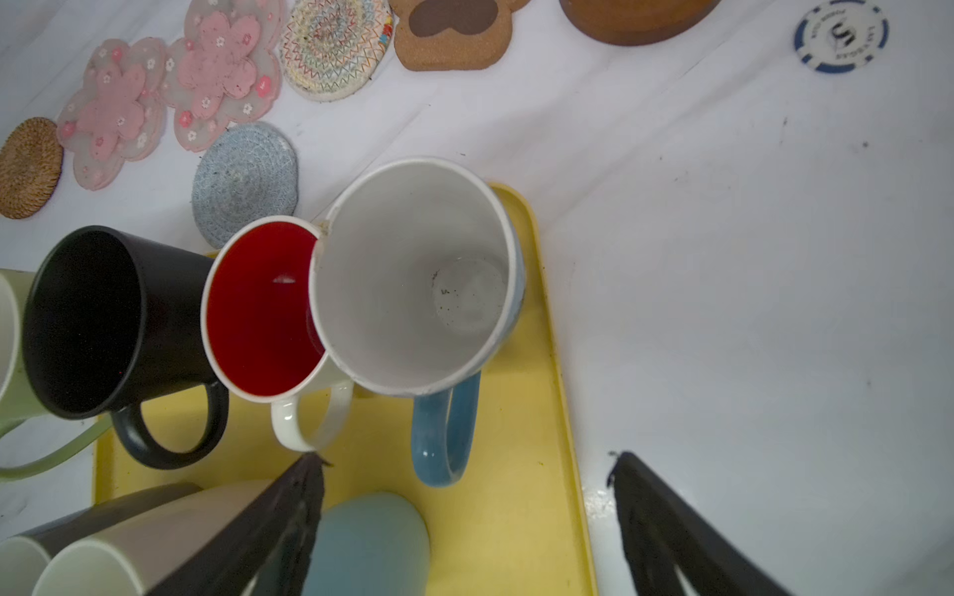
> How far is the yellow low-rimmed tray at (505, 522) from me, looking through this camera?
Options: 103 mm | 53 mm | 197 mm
197 mm
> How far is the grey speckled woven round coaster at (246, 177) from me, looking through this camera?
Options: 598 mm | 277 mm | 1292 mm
277 mm
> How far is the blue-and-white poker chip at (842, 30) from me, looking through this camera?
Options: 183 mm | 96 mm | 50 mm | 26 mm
183 mm
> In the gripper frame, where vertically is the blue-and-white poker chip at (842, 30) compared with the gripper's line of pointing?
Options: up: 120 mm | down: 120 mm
up: 120 mm
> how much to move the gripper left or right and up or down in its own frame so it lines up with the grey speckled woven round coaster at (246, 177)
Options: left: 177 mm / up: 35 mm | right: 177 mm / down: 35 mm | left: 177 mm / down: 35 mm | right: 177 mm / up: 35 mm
left: 177 mm / up: 35 mm
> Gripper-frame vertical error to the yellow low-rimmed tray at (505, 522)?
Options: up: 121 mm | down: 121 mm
down: 121 mm
